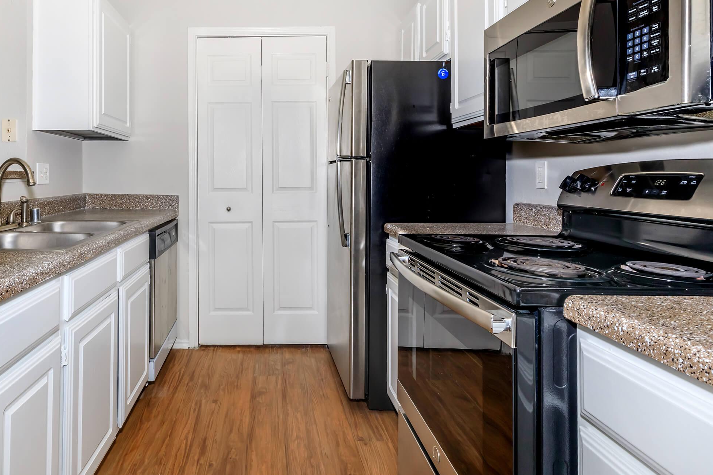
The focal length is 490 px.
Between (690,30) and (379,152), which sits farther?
(379,152)

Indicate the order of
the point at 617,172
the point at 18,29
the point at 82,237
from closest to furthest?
the point at 617,172 < the point at 82,237 < the point at 18,29

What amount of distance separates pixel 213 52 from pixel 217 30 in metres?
0.14

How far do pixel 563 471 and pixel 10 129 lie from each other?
9.04ft

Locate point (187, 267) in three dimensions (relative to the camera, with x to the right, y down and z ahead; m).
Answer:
(-1.15, 0.21, 3.24)

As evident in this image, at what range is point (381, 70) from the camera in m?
2.25

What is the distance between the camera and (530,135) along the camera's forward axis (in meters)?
1.67

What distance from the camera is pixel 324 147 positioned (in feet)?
10.7

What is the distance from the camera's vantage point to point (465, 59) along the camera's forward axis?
6.67 ft

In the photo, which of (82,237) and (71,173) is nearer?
(82,237)

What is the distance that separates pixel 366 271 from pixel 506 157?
882 millimetres

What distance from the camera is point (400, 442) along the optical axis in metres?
1.71

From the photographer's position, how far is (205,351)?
125 inches

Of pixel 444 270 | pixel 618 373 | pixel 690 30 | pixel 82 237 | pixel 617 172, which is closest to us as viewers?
pixel 618 373

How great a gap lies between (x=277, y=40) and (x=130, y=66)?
3.19 ft

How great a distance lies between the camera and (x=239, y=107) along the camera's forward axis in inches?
127

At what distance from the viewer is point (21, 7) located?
7.73 ft

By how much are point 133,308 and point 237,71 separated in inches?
71.4

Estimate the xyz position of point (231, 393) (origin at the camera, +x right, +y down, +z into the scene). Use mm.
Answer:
(-659, 817, 2518)

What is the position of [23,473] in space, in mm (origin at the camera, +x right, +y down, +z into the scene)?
(-786, 557, 1105)

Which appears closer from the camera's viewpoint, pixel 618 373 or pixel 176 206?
pixel 618 373

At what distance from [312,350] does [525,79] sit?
2.31m

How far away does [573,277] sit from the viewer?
98 centimetres
